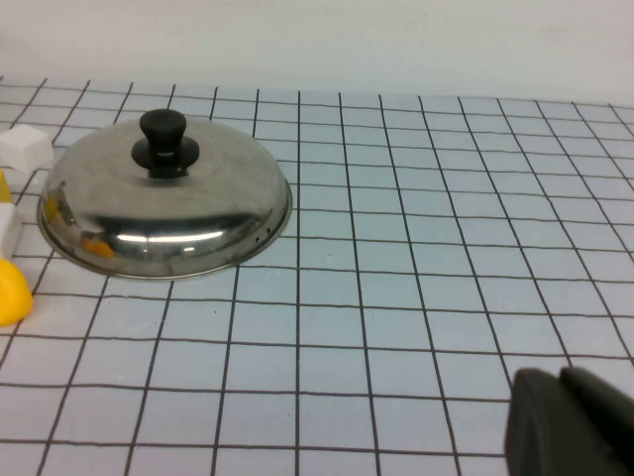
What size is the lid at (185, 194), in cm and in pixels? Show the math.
Real size ≈ 21.5 cm
Endpoints: (42, 194), (290, 194)
Size in pixels = 290 − 42 = 248 px
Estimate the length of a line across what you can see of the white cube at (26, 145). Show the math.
Real size ≈ 4.7 cm
Endpoints: (26, 125), (26, 173)
Size in pixels = 173 − 125 = 48 px
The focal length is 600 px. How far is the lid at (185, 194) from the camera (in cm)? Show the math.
Depth = focal length × real size ÷ size in pixels = 600 × 21.5 ÷ 248 = 52.0 cm
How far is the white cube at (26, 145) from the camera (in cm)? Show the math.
Depth = focal length × real size ÷ size in pixels = 600 × 4.7 ÷ 48 = 58.8 cm
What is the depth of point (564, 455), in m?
0.085
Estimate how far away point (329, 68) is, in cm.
73.7
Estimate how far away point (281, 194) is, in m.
0.558
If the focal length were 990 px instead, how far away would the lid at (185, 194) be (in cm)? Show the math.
Depth = focal length × real size ÷ size in pixels = 990 × 21.5 ÷ 248 = 85.8 cm
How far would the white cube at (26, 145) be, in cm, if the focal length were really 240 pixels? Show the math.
Depth = focal length × real size ÷ size in pixels = 240 × 4.7 ÷ 48 = 23.5 cm
